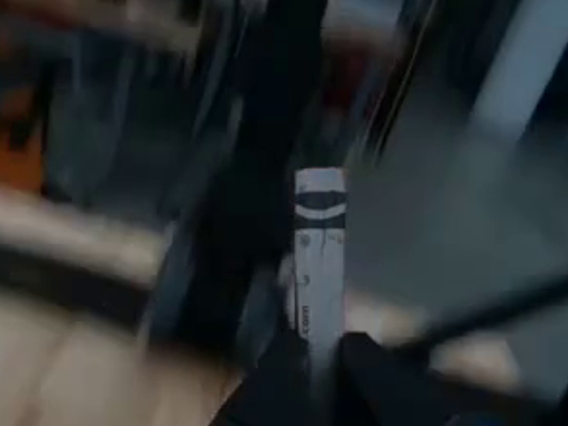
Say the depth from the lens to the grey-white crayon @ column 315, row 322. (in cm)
10 centimetres
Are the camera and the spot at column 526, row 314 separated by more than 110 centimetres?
No
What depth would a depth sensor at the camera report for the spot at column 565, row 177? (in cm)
503 centimetres
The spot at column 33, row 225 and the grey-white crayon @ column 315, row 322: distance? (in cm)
63 centimetres
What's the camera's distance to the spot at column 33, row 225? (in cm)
67 centimetres
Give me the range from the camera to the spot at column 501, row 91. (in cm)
468 centimetres
